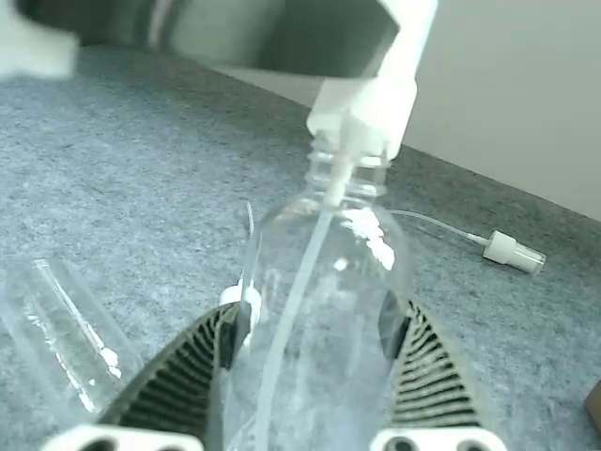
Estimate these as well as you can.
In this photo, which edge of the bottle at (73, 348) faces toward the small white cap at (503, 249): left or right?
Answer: Right
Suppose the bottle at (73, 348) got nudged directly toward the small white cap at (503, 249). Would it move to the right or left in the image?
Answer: Right
